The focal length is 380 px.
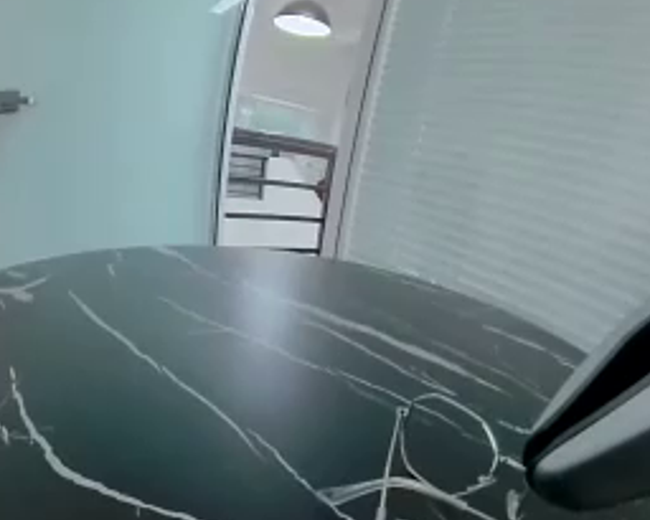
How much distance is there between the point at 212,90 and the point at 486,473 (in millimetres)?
1782

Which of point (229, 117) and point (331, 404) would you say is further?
point (229, 117)

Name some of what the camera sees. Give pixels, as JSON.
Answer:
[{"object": "glasses", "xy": [450, 447]}]

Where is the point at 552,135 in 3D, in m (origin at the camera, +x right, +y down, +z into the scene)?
(0.319, -0.204, 0.526)

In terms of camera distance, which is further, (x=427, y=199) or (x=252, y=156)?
(x=252, y=156)

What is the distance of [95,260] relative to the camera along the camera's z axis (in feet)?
1.644

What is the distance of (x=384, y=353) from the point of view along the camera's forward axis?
31.8 centimetres

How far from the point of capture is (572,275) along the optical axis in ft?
1.563

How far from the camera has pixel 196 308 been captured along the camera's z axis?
37.0cm

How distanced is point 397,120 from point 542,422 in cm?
75.4

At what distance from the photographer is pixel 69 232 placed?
4.819ft

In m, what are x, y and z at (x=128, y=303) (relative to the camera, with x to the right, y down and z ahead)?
(-0.188, 0.032, 0.366)

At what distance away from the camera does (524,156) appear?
56.3 centimetres

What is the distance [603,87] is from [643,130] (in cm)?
9.0

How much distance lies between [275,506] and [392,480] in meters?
0.062

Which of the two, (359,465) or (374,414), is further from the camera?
(374,414)

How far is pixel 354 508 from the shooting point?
5.87 inches

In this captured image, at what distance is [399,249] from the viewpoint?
77.2 centimetres
